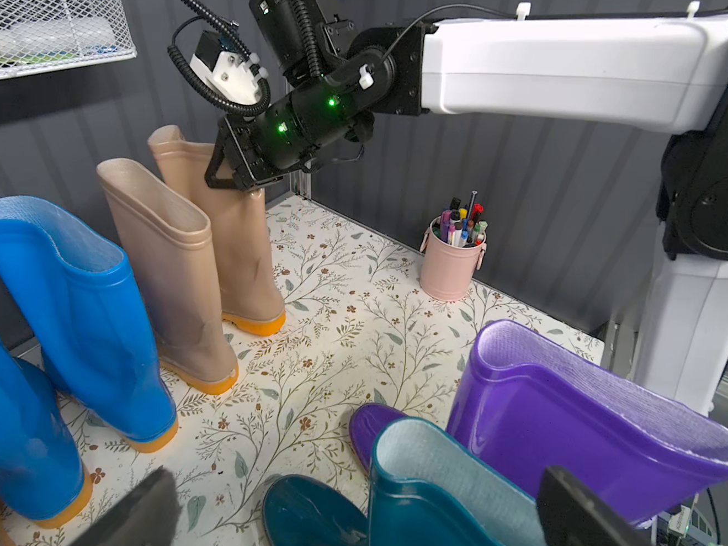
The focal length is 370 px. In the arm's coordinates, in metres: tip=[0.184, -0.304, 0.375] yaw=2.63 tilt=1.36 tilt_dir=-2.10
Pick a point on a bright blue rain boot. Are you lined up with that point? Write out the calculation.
Bright blue rain boot: at (65, 271)
Going straight down, the gripper lands: below the picture
Error right in the picture ≈ -0.223 m
Error up in the picture ≈ 0.188 m
Picture right, in the arm's axes = (cos(yaw), sin(yaw)) = (cos(2.63), sin(2.63)) = (-0.872, 0.490)
Picture up, in the arm's axes = (-sin(yaw), cos(yaw)) = (-0.490, -0.872)
Move = error right × picture right + error up × picture up = -0.223 × (-0.872, 0.490) + 0.188 × (-0.490, -0.872) = (0.102, -0.273) m
New position = tip + move = (0.184, -0.304) + (0.102, -0.273) = (0.286, -0.577) m
Distance to move = √(0.102² + (-0.273)²) = 0.291 m
Lined up (within 0.02 m)? 0.291 ≥ 0.02, so no
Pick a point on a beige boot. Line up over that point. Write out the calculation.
Beige boot: at (165, 229)
Going straight down, the gripper lands: below the picture
Error right in the picture ≈ -0.165 m
Error up in the picture ≈ 0.242 m
Picture right, in the arm's axes = (cos(yaw), sin(yaw)) = (cos(2.63), sin(2.63)) = (-0.872, 0.490)
Picture up, in the arm's axes = (-sin(yaw), cos(yaw)) = (-0.490, -0.872)
Move = error right × picture right + error up × picture up = -0.165 × (-0.872, 0.490) + 0.242 × (-0.490, -0.872) = (0.025, -0.292) m
New position = tip + move = (0.184, -0.304) + (0.025, -0.292) = (0.209, -0.596) m
Distance to move = √(0.025² + (-0.292)²) = 0.293 m
Lined up before moving (within 0.02 m)? 0.293 ≥ 0.02, so no
